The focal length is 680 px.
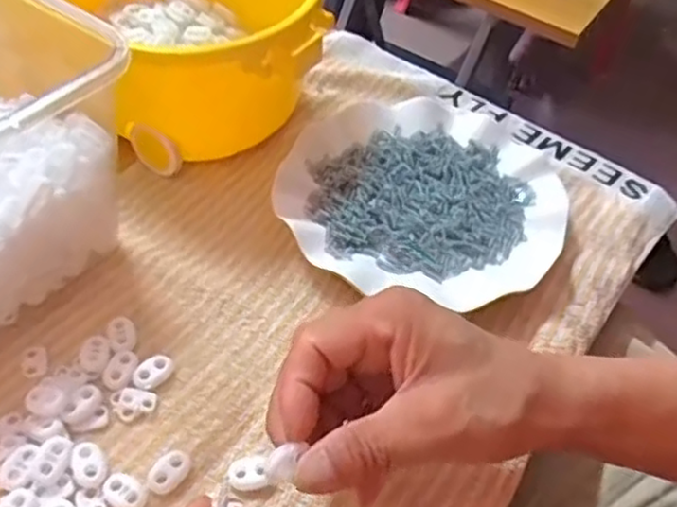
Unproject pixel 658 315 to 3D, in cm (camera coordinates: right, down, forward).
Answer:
(51.2, 9.9, 108.7)

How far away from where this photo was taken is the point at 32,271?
1.177 ft

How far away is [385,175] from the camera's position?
460mm

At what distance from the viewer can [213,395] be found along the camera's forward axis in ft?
1.193

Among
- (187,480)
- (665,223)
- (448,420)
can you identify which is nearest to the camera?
(448,420)

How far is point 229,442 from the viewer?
347mm

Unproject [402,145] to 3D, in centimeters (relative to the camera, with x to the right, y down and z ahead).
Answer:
(4.6, -7.7, 48.1)

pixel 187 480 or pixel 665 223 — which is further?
pixel 665 223

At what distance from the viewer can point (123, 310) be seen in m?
0.393

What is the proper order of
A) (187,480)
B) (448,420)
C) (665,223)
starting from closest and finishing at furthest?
(448,420)
(187,480)
(665,223)

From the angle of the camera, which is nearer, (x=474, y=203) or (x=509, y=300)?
(x=509, y=300)

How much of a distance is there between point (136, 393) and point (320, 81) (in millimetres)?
297

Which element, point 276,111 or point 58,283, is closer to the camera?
point 58,283

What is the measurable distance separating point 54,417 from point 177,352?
2.77 inches

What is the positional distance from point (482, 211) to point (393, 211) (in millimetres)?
61

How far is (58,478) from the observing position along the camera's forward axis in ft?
1.048

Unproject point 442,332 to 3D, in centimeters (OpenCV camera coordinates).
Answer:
(4.3, 3.3, 28.2)

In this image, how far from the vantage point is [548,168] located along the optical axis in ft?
1.548

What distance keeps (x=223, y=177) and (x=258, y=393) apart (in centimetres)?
16.8

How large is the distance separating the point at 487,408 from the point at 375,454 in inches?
1.89

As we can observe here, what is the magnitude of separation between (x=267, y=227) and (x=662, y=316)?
0.863m

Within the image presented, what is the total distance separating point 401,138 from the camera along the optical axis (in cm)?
48.8

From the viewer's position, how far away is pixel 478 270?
1.376 ft
